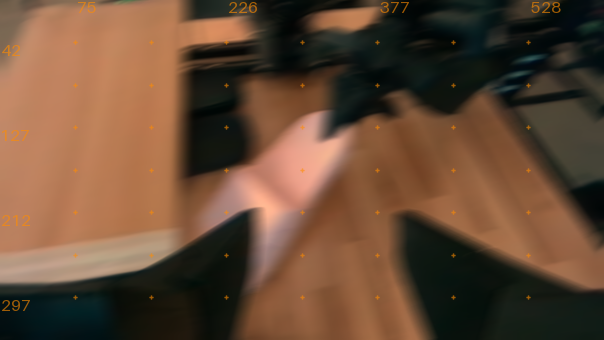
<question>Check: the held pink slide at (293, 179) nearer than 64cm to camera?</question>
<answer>Yes</answer>
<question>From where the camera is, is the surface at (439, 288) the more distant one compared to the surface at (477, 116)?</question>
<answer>No</answer>
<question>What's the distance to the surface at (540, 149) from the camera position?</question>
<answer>Around 50.7cm</answer>
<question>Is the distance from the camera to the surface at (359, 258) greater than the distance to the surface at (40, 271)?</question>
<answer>Yes</answer>
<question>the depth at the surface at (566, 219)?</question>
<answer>Around 43.8cm</answer>
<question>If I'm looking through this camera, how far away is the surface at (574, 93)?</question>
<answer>Around 189.5cm</answer>
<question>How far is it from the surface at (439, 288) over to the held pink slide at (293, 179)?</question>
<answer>Around 28.6cm</answer>
